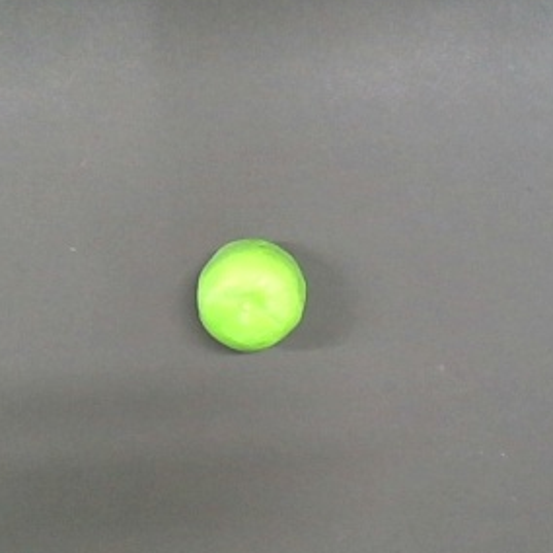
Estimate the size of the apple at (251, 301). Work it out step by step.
True span ~ 7.8 cm
Edges: (251, 238), (251, 351)
Apparent span = 351 - 238 = 113 px
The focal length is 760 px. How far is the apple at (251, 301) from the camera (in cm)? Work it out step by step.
Depth = focal length * true span / apparent span = 760 * 7.8 / 113 = 52.5 cm
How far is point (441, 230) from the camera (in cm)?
55.8
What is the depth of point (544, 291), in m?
0.565
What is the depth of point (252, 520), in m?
0.610
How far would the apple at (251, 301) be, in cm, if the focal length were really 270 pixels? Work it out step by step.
Depth = focal length * true span / apparent span = 270 * 7.8 / 113 = 18.6 cm
